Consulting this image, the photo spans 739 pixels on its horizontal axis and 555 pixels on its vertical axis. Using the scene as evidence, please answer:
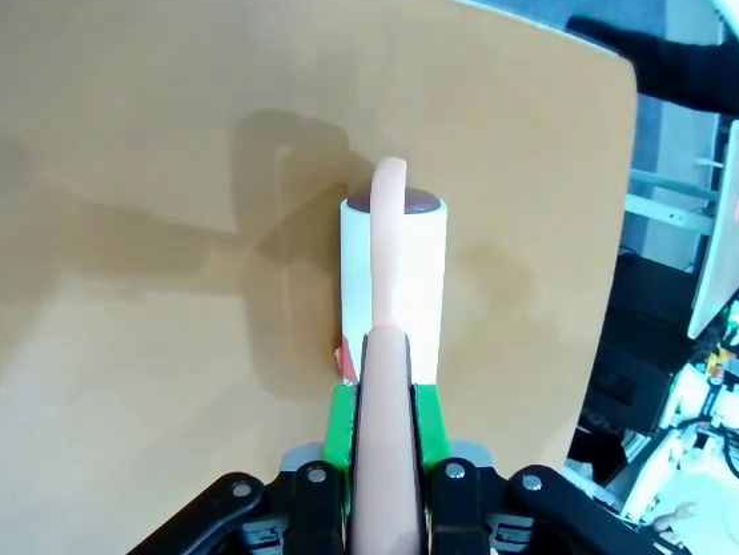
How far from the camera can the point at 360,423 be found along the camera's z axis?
12.4 cm

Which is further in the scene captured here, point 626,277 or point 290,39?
point 626,277

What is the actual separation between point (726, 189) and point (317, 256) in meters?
1.151

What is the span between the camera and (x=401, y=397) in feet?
0.435

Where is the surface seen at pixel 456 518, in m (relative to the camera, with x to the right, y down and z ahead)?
(0.017, 0.048, 0.087)

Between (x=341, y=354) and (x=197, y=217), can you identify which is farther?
(x=341, y=354)

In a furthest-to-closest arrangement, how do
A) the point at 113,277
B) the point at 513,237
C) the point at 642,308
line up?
the point at 642,308 > the point at 513,237 > the point at 113,277

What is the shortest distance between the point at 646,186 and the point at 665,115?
0.641m

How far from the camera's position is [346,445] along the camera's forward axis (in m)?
0.117

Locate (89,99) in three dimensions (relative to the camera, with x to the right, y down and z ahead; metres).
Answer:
(-0.095, -0.061, 0.138)

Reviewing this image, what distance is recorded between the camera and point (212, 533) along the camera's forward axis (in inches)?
3.31

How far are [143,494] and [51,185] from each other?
14.3cm

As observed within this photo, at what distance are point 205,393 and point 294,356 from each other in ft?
0.153

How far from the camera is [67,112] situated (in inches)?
5.29

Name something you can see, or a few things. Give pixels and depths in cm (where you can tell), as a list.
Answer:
- lint roller (393,272): 16.6 cm
- small red scrap (344,356)
- table (116,293): 16.5 cm

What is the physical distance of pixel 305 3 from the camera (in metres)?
0.174

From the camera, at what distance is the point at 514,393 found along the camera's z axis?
375 millimetres

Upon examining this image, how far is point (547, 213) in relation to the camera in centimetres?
32.5
